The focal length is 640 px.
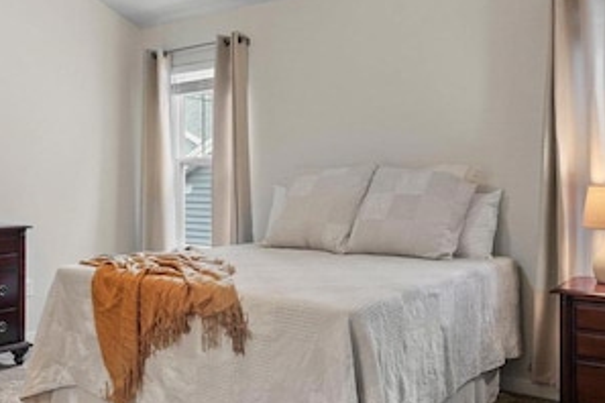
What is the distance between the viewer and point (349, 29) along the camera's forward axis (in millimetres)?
4060

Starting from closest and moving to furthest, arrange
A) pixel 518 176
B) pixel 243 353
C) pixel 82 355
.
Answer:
pixel 243 353 < pixel 82 355 < pixel 518 176

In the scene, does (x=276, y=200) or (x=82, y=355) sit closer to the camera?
(x=82, y=355)

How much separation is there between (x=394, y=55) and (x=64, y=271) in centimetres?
228

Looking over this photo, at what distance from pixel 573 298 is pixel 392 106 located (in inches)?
62.8

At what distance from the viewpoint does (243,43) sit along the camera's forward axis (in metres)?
4.45

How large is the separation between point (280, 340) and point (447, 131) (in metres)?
2.00

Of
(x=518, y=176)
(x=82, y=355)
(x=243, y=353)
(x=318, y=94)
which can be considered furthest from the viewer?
(x=318, y=94)

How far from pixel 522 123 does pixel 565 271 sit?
798 mm

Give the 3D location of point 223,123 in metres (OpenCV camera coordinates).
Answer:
(-0.57, -0.55, 4.46)

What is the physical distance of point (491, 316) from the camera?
311 centimetres

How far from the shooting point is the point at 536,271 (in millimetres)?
3342

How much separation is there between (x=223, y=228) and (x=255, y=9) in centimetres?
155

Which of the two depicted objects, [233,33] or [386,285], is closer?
[386,285]

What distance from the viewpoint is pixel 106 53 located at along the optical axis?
481 cm

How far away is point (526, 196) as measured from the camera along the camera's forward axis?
3.49 m

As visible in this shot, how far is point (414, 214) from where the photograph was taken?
11.0ft

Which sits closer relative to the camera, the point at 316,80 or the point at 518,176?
the point at 518,176

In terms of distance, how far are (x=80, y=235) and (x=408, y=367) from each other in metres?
3.12

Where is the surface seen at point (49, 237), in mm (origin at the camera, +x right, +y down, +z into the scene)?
(-1807, 253, 4429)

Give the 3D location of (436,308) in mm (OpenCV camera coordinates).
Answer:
(504, 408, 2530)

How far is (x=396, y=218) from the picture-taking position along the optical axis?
3.37 meters

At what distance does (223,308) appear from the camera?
227cm
